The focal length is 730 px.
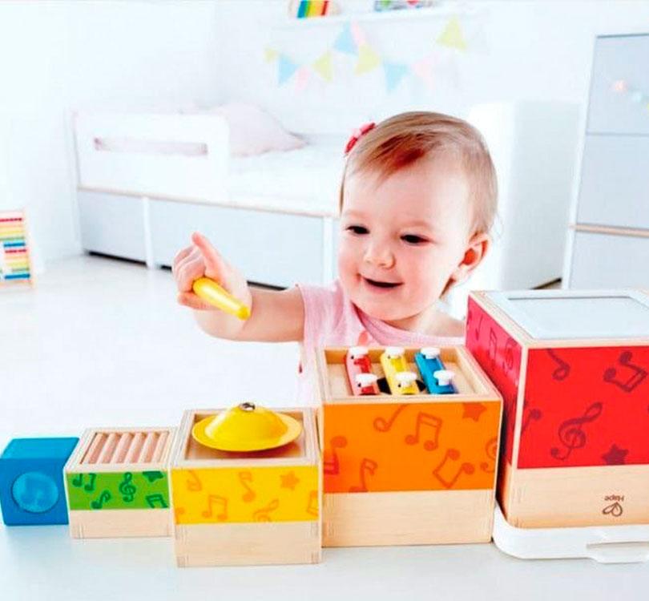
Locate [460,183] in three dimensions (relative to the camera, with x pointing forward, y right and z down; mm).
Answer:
(789, 147, -127)

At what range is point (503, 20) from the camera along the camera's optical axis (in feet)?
9.71

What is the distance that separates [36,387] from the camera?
1.84 metres

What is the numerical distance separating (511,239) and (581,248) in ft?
0.88

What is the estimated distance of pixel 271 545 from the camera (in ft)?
1.60

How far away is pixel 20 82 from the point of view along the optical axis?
9.74ft

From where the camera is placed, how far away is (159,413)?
168cm

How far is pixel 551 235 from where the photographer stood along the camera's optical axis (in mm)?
2740

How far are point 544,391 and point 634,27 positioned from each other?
6.27ft

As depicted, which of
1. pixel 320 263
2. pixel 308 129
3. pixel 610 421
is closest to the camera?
pixel 610 421

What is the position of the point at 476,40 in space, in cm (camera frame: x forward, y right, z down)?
(304, 63, -109)

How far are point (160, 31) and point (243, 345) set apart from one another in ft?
6.69

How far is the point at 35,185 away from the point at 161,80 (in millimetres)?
835

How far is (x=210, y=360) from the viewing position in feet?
6.64

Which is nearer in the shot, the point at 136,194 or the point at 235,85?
the point at 136,194

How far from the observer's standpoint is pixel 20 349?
210cm

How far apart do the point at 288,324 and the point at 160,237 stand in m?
2.34

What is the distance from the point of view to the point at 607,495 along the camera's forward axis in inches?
20.0

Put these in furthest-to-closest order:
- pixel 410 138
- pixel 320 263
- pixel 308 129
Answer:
pixel 308 129 → pixel 320 263 → pixel 410 138

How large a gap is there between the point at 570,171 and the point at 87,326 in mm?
1831

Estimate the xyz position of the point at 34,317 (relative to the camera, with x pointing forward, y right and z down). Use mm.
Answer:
(2406, -962, 57)

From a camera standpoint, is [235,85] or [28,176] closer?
[28,176]

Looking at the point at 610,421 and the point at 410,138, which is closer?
the point at 610,421
